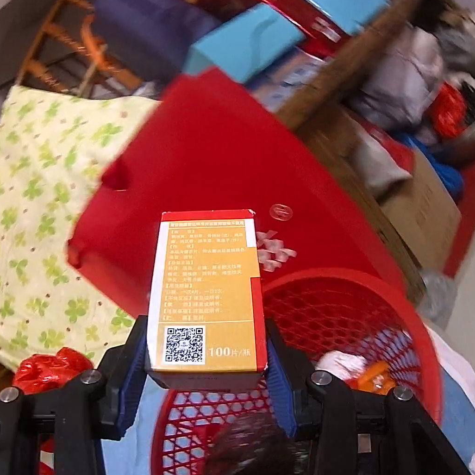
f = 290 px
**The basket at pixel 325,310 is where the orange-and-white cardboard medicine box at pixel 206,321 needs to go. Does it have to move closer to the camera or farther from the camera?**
Farther.

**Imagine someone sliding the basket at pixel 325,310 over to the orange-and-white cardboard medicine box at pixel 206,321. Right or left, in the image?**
Left.

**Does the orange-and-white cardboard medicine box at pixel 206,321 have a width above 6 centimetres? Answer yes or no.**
No.

